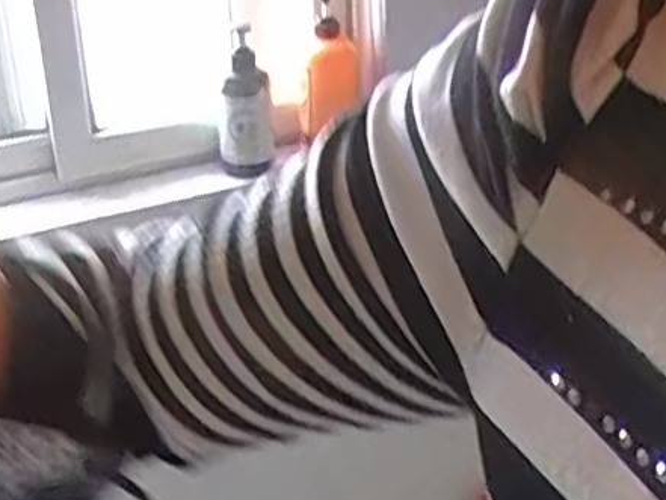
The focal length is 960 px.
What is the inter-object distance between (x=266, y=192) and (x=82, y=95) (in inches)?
36.53

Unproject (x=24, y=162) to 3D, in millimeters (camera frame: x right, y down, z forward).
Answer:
(-394, -112, 1211)

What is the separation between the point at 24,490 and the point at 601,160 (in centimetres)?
24.2

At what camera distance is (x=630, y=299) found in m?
0.231

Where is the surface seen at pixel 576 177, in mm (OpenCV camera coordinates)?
(60, -18, 240)

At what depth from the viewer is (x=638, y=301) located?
9.02 inches

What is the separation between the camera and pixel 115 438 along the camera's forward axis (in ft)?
1.317

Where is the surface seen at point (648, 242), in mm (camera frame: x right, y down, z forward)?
(74, -2, 229)

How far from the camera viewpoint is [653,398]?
0.735ft

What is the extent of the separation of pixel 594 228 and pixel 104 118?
1.137m

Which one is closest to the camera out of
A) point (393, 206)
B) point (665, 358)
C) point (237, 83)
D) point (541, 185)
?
point (665, 358)

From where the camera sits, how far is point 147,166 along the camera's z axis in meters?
1.231

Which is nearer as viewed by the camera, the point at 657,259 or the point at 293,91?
the point at 657,259

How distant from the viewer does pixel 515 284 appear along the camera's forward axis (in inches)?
10.19

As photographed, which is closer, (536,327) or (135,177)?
(536,327)

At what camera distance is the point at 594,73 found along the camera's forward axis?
0.236m

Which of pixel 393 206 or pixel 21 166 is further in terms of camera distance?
pixel 21 166

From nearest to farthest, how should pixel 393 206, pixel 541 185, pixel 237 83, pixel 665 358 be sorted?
pixel 665 358 < pixel 541 185 < pixel 393 206 < pixel 237 83

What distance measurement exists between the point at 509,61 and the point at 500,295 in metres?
0.063

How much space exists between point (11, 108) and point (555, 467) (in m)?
1.079

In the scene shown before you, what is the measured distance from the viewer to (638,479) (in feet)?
0.740

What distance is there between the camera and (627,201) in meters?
0.234
